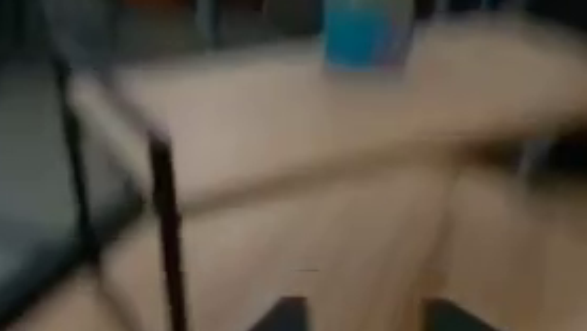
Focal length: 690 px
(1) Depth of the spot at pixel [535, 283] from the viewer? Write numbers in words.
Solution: Fifty-two centimetres
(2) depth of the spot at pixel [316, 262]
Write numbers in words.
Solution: Fifty-five centimetres
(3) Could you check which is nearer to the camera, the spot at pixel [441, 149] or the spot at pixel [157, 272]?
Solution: The spot at pixel [441, 149]
